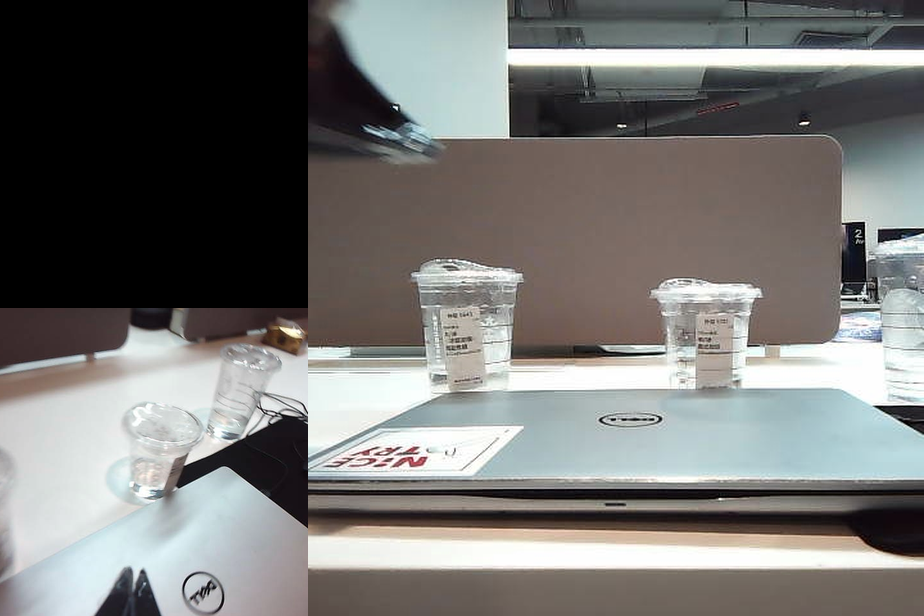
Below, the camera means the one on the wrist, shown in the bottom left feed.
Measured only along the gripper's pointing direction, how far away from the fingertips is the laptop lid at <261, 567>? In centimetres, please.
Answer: 15.2 cm
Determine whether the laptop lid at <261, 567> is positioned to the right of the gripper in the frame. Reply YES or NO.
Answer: YES
